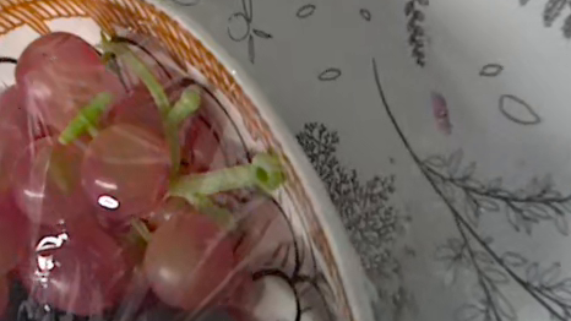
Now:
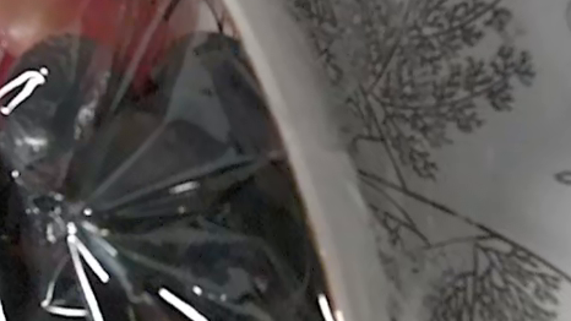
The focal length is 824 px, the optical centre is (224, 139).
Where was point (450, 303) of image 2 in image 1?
out of view
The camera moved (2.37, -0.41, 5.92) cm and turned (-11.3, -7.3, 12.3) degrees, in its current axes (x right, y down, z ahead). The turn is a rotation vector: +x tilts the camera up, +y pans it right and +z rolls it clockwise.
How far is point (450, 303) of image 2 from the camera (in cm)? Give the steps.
Same point in image 1: out of view, so can't triangulate
Depth by eye ≈ 12.6 cm
